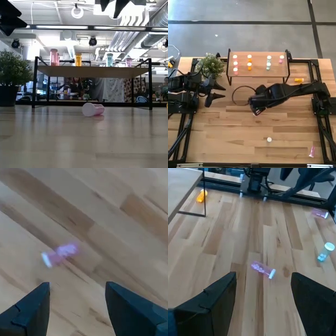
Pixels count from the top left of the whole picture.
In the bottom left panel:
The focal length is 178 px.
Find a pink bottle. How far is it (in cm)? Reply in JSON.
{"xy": [60, 254], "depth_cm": 32.6}
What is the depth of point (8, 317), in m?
0.063
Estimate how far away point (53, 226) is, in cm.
32.5
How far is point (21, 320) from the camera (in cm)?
6.1
